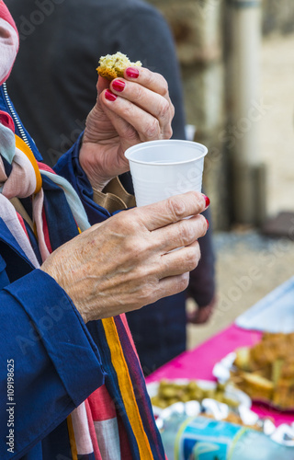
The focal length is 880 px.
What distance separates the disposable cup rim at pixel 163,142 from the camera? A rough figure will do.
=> Around 31 in.
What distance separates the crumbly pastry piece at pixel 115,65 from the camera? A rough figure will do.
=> Around 31 in.
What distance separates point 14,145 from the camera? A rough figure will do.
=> Around 31 in.
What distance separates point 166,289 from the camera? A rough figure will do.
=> Around 30 in.
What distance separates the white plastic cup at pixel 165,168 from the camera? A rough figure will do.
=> Around 29 in.
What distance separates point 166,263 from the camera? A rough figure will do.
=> Around 30 in.
